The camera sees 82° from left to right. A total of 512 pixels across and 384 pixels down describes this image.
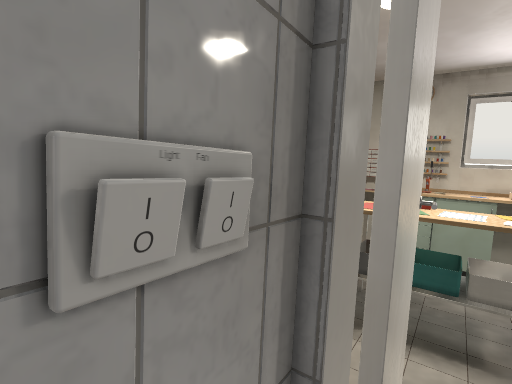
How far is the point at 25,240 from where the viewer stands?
13.0 centimetres

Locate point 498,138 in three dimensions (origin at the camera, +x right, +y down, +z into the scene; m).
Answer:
(2.861, -0.631, 3.478)

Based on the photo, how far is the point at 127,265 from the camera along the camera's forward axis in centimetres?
15.6

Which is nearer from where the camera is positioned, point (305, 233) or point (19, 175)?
point (19, 175)

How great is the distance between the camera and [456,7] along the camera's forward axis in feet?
7.277

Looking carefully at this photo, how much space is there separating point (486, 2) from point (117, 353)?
118.54 inches

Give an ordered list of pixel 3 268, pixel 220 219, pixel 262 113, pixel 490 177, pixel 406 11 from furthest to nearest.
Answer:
pixel 490 177
pixel 406 11
pixel 262 113
pixel 220 219
pixel 3 268

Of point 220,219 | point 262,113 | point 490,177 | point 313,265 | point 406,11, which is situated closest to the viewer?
point 220,219

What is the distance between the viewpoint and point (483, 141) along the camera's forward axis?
3.559 m

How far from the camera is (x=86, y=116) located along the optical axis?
0.480 ft

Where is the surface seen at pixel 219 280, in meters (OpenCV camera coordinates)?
(-0.030, 0.073, 0.244)

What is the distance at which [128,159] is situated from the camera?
15.6 centimetres

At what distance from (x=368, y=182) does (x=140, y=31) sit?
4.429 metres

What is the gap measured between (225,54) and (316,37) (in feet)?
0.555

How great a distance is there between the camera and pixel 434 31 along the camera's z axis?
89.2 cm

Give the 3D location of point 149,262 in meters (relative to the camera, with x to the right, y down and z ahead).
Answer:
(-0.060, 0.040, 0.167)

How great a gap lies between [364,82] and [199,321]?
13.48 inches

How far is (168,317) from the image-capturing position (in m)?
0.202

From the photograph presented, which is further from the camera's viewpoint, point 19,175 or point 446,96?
point 446,96

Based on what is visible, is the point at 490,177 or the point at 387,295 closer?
the point at 387,295

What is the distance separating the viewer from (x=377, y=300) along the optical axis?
1.630ft

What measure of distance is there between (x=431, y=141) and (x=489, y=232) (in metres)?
1.316

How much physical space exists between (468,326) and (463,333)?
0.150m
